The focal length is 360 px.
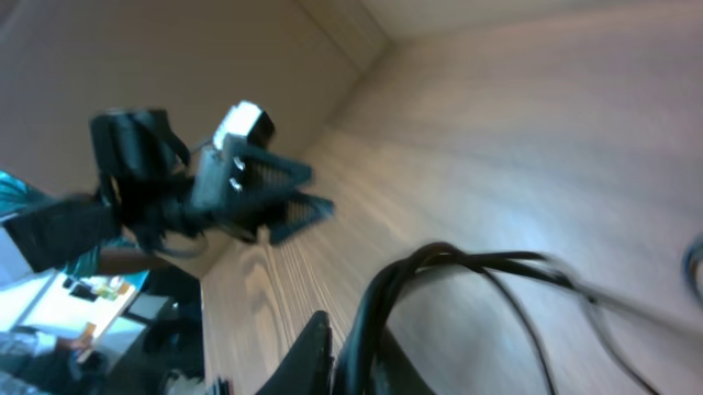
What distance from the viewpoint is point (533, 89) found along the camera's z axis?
440mm

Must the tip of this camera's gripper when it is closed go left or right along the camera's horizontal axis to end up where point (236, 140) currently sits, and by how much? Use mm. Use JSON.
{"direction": "left", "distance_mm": 96}

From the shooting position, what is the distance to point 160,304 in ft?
7.403

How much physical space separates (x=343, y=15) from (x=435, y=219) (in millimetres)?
615

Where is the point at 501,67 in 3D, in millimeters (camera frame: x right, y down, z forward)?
(221, -187, 511)

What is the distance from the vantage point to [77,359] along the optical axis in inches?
74.48

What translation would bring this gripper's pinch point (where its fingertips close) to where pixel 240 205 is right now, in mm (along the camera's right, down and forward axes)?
(-86, -28, 191)

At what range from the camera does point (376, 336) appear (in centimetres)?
7.5

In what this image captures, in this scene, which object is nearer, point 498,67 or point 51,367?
point 498,67

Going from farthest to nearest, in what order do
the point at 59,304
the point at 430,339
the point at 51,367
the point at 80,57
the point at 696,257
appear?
the point at 59,304
the point at 51,367
the point at 80,57
the point at 430,339
the point at 696,257

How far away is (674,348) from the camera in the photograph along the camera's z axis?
22.5 centimetres

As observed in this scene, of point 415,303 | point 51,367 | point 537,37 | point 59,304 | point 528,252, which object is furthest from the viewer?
point 59,304

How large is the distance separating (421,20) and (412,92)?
0.188 meters

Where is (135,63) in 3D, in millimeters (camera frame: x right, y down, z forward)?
(-442, -279, 735)

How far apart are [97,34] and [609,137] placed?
2.880 ft

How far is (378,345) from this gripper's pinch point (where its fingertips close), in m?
0.025

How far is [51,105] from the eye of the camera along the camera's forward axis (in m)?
0.716

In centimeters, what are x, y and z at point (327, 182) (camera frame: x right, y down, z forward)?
(-3.9, -2.8, 70.3)

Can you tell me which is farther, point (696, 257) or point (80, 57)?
point (80, 57)

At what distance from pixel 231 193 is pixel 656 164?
0.351m

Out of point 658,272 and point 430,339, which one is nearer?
point 658,272

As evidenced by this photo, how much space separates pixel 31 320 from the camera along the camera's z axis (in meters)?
2.131

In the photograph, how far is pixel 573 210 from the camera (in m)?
0.321

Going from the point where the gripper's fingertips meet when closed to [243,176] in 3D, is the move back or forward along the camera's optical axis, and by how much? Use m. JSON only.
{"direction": "forward", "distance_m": 0.203}

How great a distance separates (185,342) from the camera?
2.173 meters

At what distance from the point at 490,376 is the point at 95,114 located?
85.3 cm

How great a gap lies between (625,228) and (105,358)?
244.6 cm
